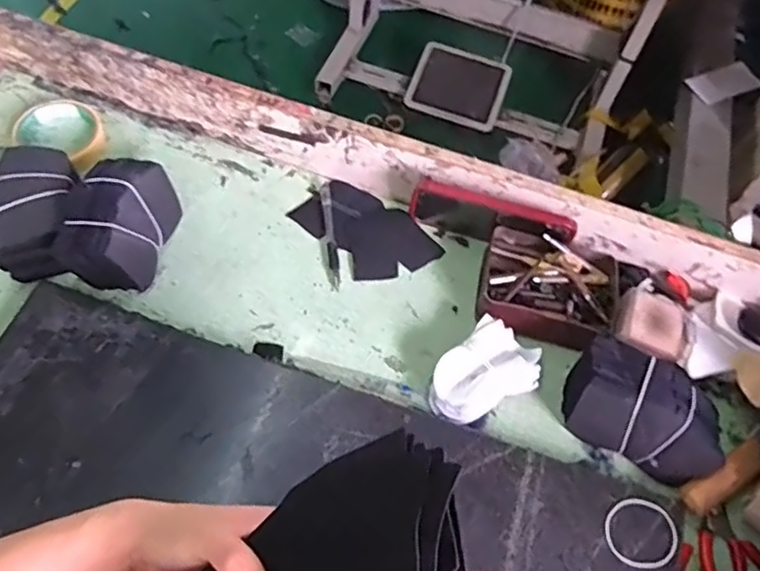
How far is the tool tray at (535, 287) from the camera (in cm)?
59.7
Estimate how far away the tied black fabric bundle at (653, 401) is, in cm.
52.6
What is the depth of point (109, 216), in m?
0.543
